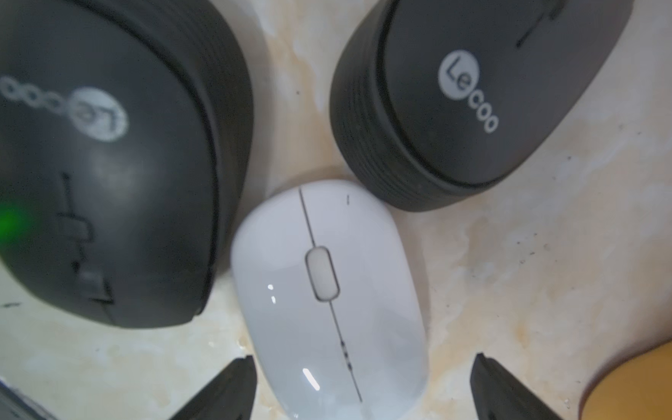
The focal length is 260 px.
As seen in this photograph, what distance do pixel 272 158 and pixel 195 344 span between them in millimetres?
77

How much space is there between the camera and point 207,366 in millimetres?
109

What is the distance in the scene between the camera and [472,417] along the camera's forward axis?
135mm

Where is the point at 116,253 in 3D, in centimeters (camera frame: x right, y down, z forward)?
(-5.5, 1.0, 6.9)

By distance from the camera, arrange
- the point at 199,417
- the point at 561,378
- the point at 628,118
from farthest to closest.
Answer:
the point at 561,378
the point at 628,118
the point at 199,417

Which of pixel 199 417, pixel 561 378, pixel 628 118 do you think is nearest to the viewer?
pixel 199 417

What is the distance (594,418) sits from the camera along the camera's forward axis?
0.408 feet

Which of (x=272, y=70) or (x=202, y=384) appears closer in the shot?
(x=272, y=70)

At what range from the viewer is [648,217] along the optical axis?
0.345ft

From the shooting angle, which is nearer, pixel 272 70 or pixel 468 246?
pixel 272 70

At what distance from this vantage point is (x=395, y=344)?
0.09 m

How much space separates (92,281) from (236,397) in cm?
5.0

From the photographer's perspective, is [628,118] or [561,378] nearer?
[628,118]

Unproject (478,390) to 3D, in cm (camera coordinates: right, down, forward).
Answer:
(4.9, 5.8, 8.2)

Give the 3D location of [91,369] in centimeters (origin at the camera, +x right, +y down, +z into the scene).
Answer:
(-9.5, 5.8, 10.5)

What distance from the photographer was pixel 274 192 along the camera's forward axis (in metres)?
0.09

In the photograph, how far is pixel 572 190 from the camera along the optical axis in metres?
0.10

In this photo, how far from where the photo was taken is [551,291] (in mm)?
113

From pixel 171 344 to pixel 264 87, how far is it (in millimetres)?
98

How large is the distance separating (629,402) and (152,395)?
0.748ft

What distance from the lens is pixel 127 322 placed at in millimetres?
84

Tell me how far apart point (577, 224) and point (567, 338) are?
0.207 ft

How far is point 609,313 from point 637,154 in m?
0.08
